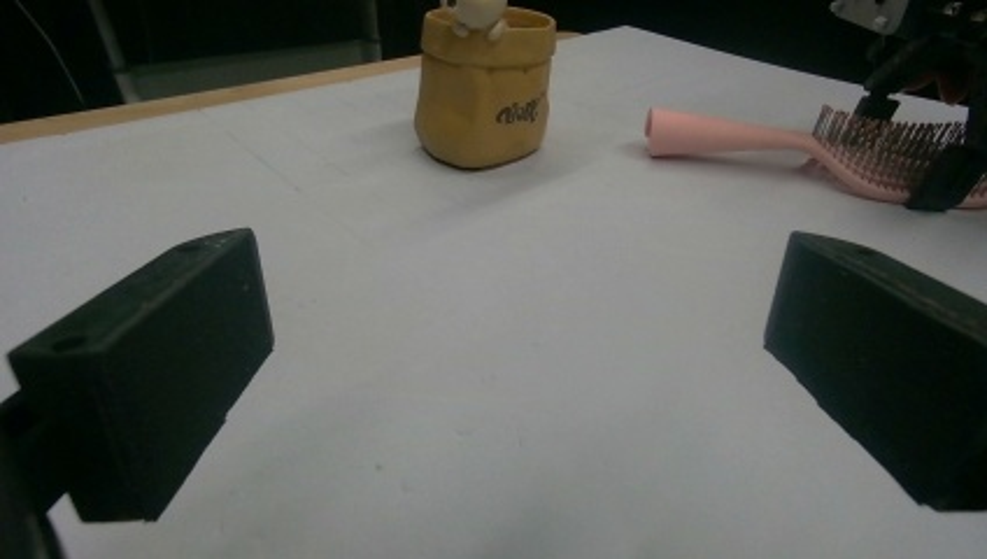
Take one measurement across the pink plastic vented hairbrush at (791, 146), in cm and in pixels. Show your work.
Physical size ~ 16.9 cm
Endpoints: (645, 131), (929, 162)
Apparent size = sqrt((929 - 645)**2 + (162 - 131)**2) = 286 px
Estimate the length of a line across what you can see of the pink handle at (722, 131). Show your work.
Physical size ~ 9.2 cm
Endpoints: (645, 131), (792, 131)
Apparent size = 792 - 645 = 147 px
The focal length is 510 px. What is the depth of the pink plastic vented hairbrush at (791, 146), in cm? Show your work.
Depth = focal length * physical size / apparent size = 510 * 16.9 / 286 = 30.1 cm
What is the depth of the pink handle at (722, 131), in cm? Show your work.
Depth = focal length * physical size / apparent size = 510 * 9.2 / 147 = 31.9 cm
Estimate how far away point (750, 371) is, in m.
0.19
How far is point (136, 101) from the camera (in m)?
1.37
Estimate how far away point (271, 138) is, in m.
0.33
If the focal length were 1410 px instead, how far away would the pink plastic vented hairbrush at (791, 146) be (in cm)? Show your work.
Depth = focal length * physical size / apparent size = 1410 * 16.9 / 286 = 83.3 cm
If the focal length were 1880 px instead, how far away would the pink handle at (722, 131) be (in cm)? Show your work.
Depth = focal length * physical size / apparent size = 1880 * 9.2 / 147 = 117.7 cm
